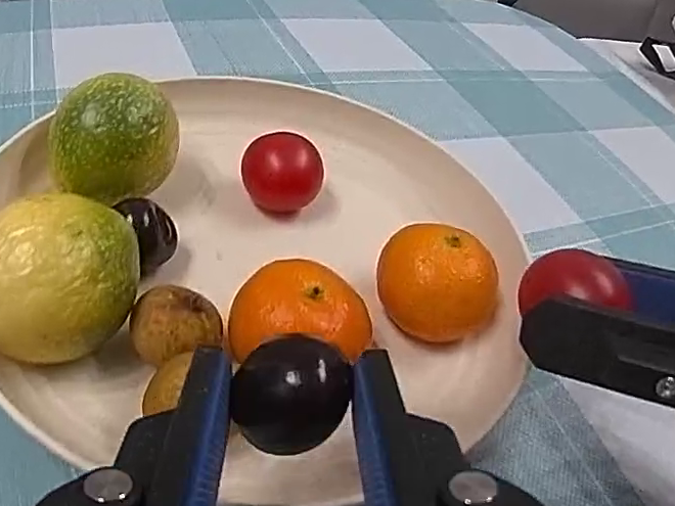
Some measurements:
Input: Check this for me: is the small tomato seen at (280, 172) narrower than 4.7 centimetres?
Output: yes
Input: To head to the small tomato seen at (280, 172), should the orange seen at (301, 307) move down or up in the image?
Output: up
